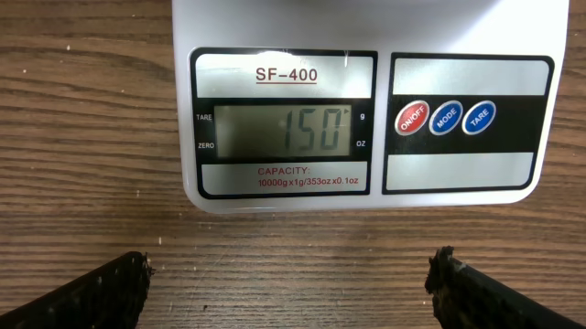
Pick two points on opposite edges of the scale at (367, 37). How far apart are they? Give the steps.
Real size: about 15.1 cm
Opposite edges: (178, 106), (554, 106)
Size in the image = 554 - 178 = 376 px
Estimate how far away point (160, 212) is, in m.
0.129
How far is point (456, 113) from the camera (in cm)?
11.9
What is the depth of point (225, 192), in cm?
11.6
